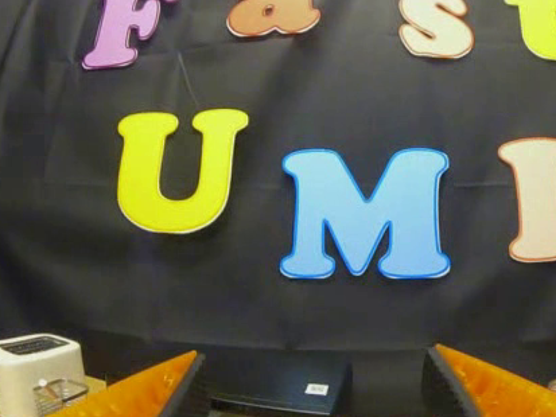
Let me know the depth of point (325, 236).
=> I'd estimate 864 mm.
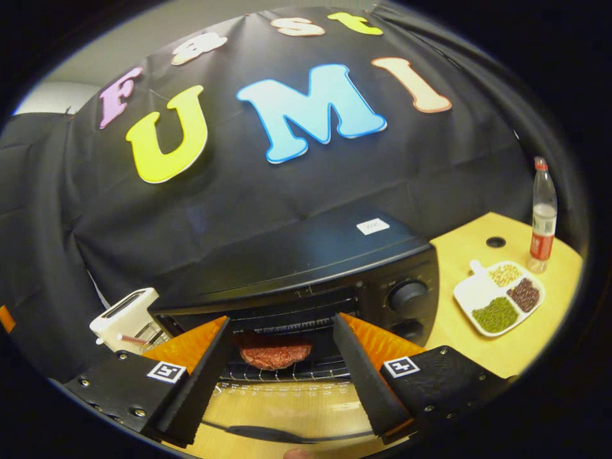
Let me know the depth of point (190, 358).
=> I'd estimate 72 mm.
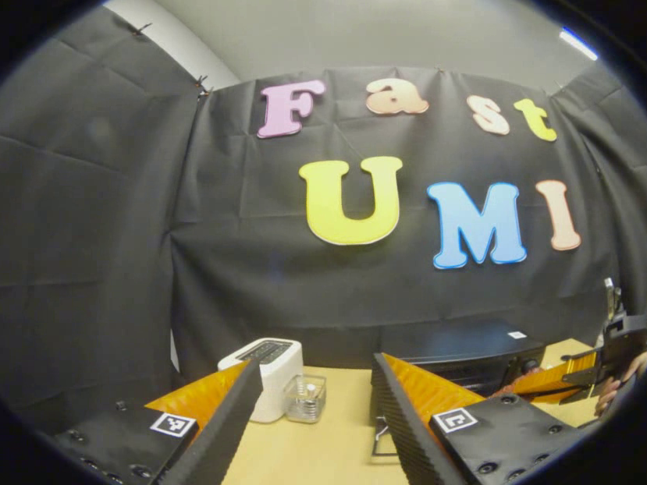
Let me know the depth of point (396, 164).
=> I'd estimate 793 mm.
